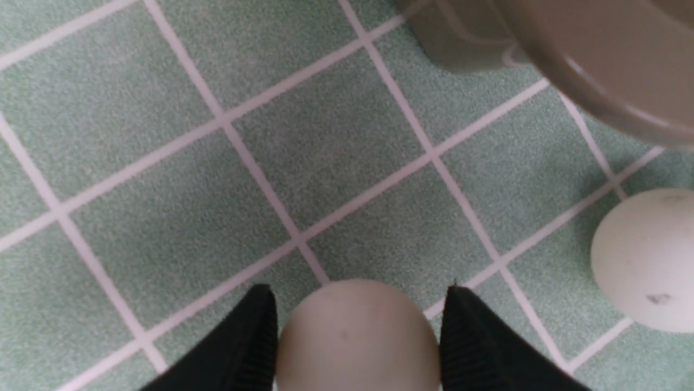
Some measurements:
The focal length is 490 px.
How far is the spot at pixel (570, 315) from the spot at pixel (558, 151)? [mm] Just the number.
=> 52
Nearer to camera: the spot at pixel (558, 151), or the spot at pixel (148, 193)?
=> spot at pixel (148, 193)
Which sits in front relative to the camera, the spot at pixel (570, 315) or the spot at pixel (88, 36)?
=> spot at pixel (88, 36)
Given 51mm, is the spot at pixel (377, 369) nearer the camera than that? (Y/N)
=> N.
